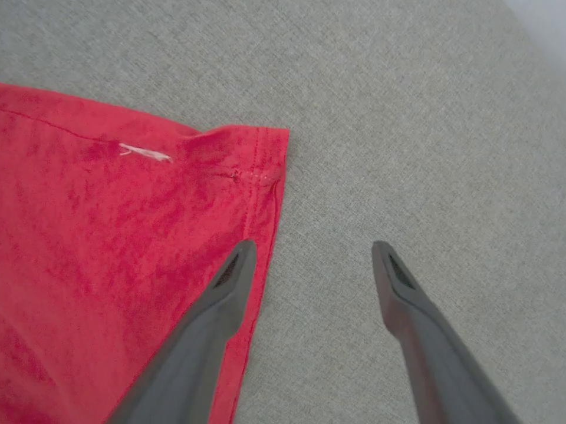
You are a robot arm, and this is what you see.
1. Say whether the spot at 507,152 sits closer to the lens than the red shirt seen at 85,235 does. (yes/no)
no
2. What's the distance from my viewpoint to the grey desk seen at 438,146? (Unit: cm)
19.1 centimeters
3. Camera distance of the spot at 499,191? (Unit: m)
0.199 meters
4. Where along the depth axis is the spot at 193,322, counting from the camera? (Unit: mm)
73 millimeters
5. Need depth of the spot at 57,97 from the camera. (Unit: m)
0.160 meters
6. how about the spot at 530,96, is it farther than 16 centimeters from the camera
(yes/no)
yes
